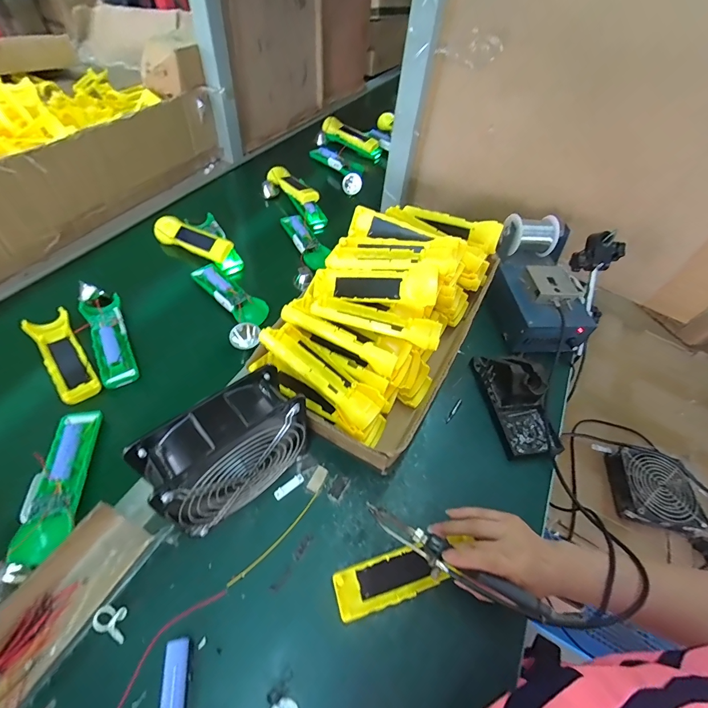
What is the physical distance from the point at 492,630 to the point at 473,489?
0.466ft

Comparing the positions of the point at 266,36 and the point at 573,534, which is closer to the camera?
the point at 573,534

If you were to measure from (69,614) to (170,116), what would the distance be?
33.62 inches

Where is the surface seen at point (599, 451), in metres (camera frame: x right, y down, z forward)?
(0.479, 0.191, 0.702)

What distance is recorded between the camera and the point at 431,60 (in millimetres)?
574

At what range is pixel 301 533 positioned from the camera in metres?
0.400

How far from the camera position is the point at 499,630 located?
0.353 meters

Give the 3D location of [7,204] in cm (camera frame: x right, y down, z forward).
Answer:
(-53.4, -23.1, 55.5)

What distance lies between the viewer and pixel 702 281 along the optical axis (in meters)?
0.623

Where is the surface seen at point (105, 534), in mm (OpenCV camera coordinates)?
(-251, 182, 362)

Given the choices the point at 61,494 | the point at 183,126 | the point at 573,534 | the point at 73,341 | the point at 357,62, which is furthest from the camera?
the point at 357,62

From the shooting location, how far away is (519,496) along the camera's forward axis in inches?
17.76

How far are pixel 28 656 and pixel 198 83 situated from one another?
96.1 centimetres

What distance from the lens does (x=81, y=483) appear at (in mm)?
402

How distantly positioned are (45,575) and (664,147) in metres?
0.839

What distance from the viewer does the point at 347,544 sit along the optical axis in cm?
39.8

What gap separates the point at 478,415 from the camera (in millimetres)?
513

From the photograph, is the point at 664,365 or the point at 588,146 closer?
the point at 588,146

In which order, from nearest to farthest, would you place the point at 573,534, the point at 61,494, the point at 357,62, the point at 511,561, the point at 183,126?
the point at 511,561
the point at 61,494
the point at 573,534
the point at 183,126
the point at 357,62

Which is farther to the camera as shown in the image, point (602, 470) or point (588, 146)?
point (602, 470)

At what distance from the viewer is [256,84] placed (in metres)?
0.920

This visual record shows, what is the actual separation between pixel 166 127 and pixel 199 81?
0.430 ft

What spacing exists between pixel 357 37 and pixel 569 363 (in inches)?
54.57
